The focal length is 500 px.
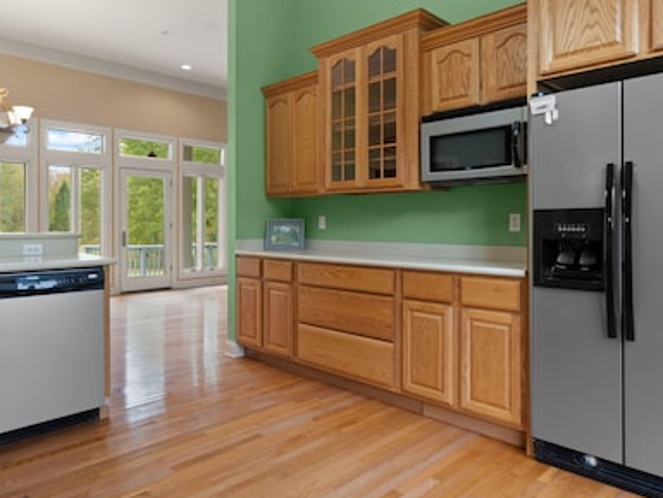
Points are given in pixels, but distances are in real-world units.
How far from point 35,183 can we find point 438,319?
6394 millimetres

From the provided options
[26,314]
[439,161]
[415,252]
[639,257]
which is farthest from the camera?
[415,252]

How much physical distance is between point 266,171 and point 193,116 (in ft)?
16.1

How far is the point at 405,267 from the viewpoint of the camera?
3011 mm

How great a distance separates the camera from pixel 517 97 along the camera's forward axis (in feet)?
9.20

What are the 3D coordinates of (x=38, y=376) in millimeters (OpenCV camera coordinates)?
(-1532, 662, 2617)

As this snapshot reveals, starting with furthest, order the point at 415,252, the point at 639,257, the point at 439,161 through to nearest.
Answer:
the point at 415,252
the point at 439,161
the point at 639,257

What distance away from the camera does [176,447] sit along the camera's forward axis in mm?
2601

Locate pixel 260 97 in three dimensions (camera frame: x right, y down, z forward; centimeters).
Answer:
(-63, -136, 440)

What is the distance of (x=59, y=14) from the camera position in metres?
5.79

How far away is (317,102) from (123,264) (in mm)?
5410

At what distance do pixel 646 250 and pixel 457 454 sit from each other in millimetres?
1309

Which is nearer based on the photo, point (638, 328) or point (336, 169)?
point (638, 328)

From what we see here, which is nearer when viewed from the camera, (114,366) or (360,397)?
(360,397)

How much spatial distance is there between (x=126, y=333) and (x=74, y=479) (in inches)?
120

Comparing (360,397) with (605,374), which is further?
(360,397)

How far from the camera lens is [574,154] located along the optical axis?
2.26 m

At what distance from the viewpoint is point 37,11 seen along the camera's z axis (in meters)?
5.68

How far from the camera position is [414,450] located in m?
2.58

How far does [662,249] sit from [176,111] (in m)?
7.89

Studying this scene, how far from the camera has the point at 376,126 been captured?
11.4 feet

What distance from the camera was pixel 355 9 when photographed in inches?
165

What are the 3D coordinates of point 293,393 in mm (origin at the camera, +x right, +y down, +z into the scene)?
(-258, 970, 3403)
